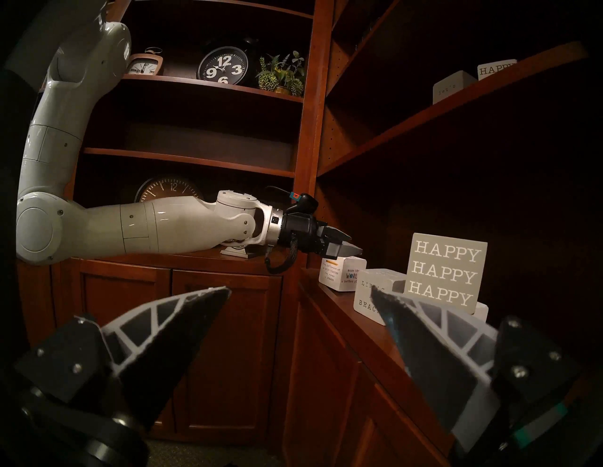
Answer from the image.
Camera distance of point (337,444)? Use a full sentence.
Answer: Relative to the camera, point (337,444) sits at a depth of 31.7 centimeters.
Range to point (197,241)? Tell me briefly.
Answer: The distance from the camera to point (197,241) is 40.9 centimeters.
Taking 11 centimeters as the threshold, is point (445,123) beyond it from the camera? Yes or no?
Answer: yes
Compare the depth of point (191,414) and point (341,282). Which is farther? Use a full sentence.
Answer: In terms of distance to the camera, between point (191,414) and point (341,282) the larger belongs to point (191,414).
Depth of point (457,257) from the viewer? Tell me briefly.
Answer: Point (457,257) is at a depth of 22.0 centimeters.
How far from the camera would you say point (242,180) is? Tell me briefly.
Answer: Point (242,180) is at a depth of 83.9 centimeters.
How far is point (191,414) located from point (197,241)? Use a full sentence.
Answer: Measured in 3D, the distance from point (191,414) to point (197,241) is 74.2 centimeters.
